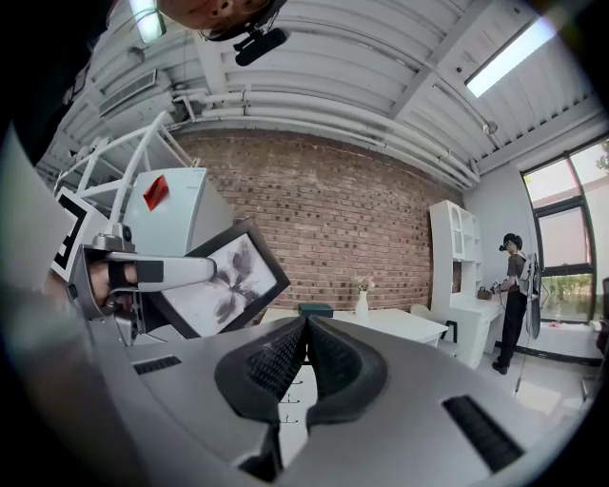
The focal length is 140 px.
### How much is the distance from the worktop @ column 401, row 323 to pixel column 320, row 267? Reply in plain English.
Going straight from the worktop @ column 401, row 323 to pixel column 320, row 267 covers 0.80m.

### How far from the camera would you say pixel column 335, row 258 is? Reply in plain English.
From the lens, pixel column 335, row 258 is about 1.29m away.

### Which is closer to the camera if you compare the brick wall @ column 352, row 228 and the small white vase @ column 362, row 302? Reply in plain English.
Out of the brick wall @ column 352, row 228 and the small white vase @ column 362, row 302, closest to the camera is the small white vase.

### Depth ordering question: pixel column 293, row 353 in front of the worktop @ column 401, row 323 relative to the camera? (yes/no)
Yes

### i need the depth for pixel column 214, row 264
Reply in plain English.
Pixel column 214, row 264 sits 0.14m from the camera.

